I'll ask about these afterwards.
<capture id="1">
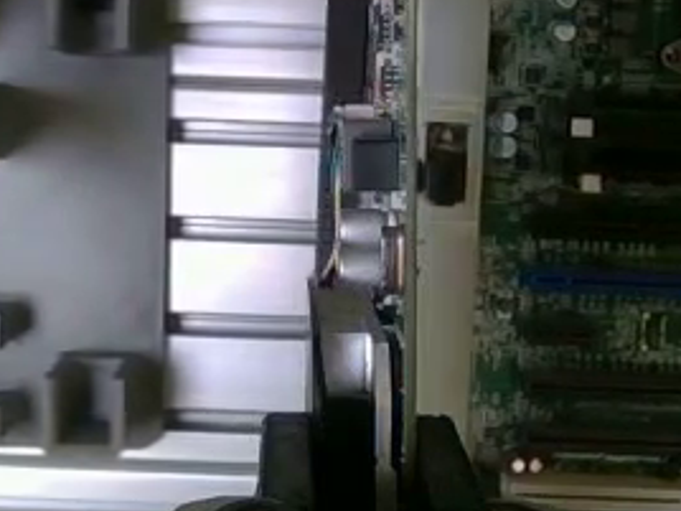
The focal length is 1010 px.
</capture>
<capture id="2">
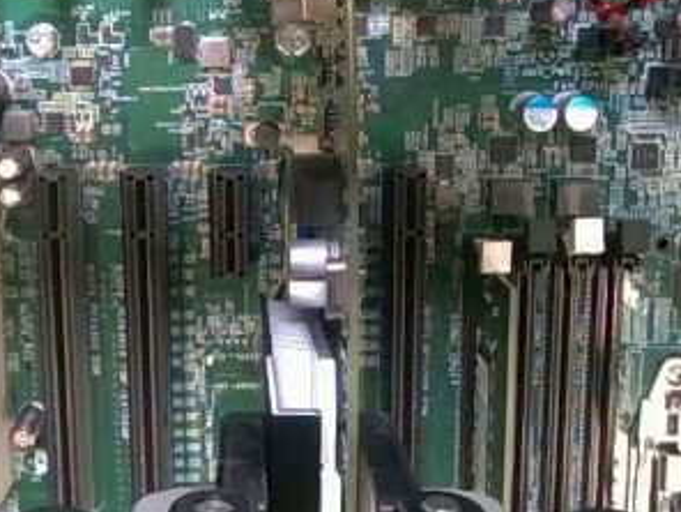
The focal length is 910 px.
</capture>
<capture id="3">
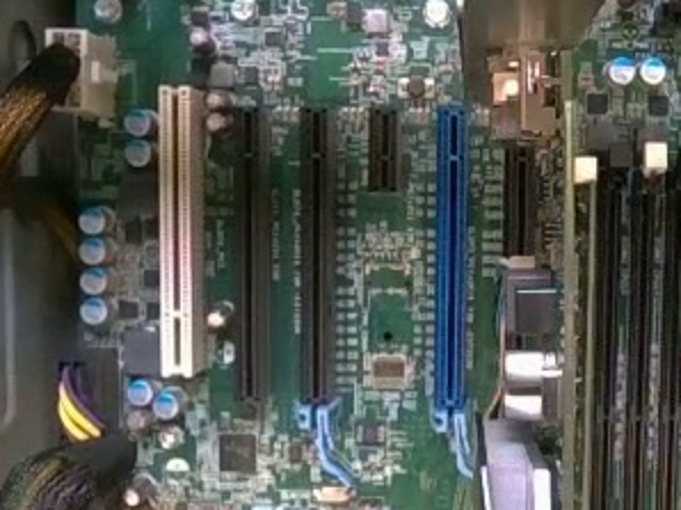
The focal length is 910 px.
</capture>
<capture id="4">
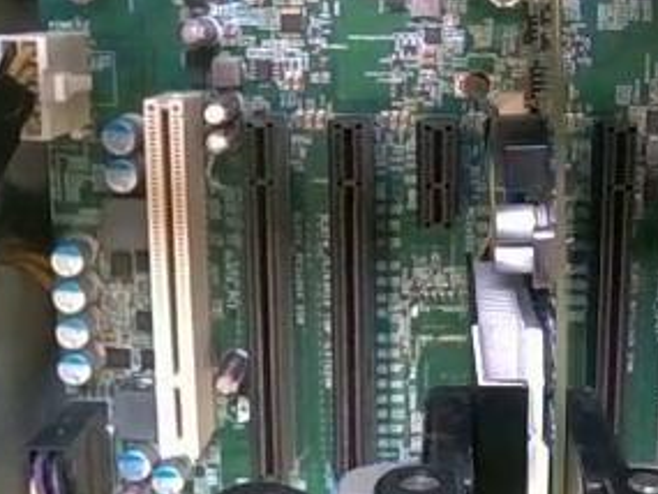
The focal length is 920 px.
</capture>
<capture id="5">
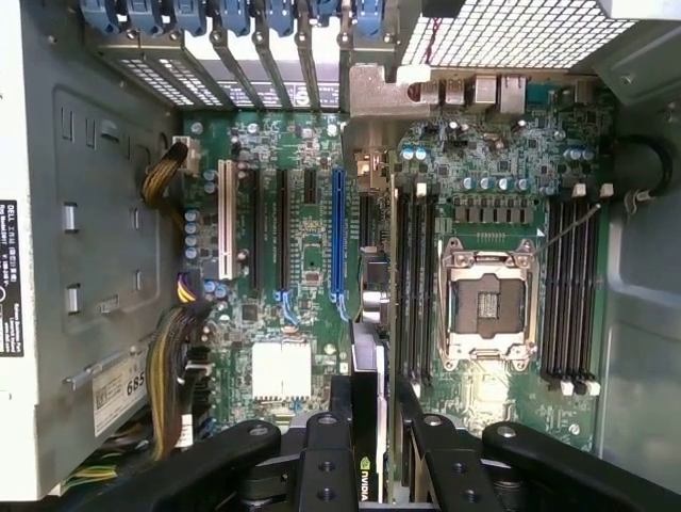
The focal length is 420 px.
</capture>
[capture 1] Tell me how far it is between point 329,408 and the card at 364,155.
~1.6 inches
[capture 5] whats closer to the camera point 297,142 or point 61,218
point 61,218
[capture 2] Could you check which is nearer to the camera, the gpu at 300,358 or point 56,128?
the gpu at 300,358
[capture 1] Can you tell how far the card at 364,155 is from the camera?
~6.5 inches
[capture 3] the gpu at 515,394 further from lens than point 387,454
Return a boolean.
false
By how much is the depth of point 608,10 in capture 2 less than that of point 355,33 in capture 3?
2.7 inches
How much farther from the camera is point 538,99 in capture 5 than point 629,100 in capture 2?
3.5 inches
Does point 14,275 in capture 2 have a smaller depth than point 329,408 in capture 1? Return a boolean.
false
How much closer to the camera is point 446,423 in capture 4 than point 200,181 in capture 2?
2.6 inches
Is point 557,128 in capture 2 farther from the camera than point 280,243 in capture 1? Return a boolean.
false
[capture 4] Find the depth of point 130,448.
~9.3 inches
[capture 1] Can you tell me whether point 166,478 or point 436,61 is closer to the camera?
point 436,61
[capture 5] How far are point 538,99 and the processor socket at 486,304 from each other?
~6.1 inches
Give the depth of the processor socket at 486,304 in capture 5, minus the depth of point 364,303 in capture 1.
6.0 inches
